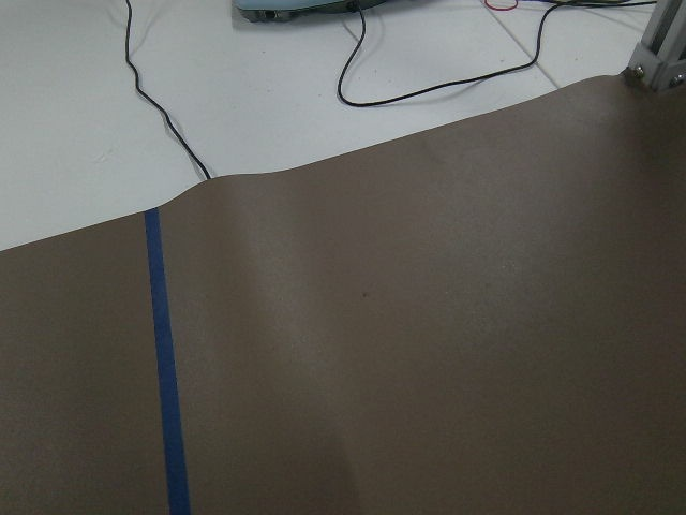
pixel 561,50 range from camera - 0.57 metres
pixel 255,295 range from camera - 0.30 metres
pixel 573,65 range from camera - 0.55 metres
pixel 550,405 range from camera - 0.25 metres
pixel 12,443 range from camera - 0.26 metres
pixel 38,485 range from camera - 0.25 metres
